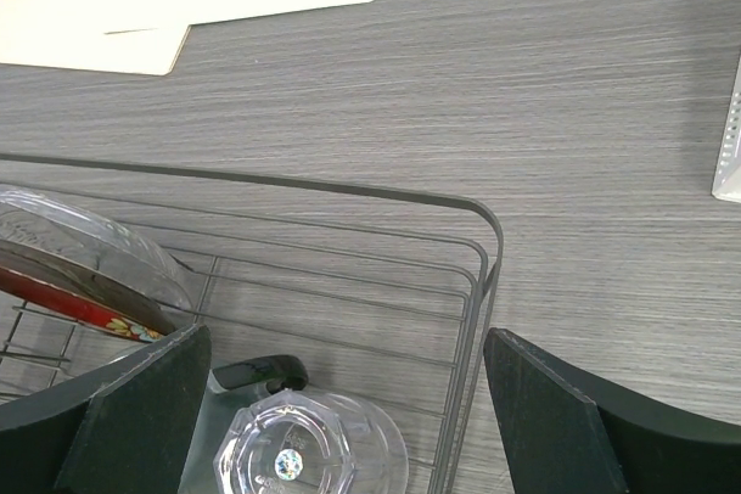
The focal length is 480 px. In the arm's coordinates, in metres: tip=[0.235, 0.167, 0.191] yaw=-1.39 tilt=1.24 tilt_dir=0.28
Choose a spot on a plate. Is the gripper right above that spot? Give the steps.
Plate: pixel (26, 217)
Going straight down, the gripper lands at: (430, 400)
Gap right in the image ≈ -0.192 m
Gap up in the image ≈ 0.087 m
Image right, in the arm's axes = (cos(yaw), sin(yaw)) = (cos(-1.39), sin(-1.39)) = (0.180, -0.984)
Image up, in the arm's axes = (-sin(yaw), cos(yaw)) = (0.984, 0.180)
Move = gap right · image right + gap up · image up = -0.192 · (0.180, -0.984) + 0.087 · (0.984, 0.180) = (0.051, 0.205) m
Goal = tip + move = (0.235, 0.167) + (0.051, 0.205) = (0.286, 0.372) m
Length of the move = √(0.051² + 0.205²) = 0.211 m
Lined up (within 0.02 m)? 0.211 ≥ 0.02, so no
